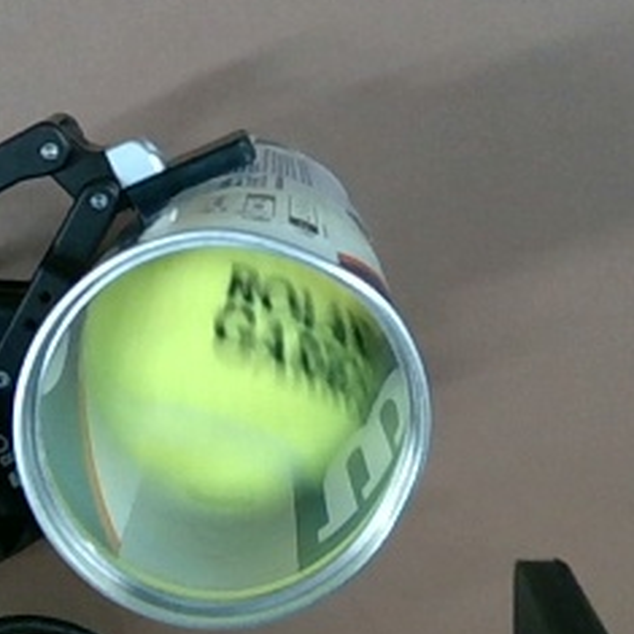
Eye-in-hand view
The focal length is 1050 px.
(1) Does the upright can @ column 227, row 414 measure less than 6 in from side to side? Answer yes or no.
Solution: yes
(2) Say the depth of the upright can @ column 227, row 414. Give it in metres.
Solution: 0.214
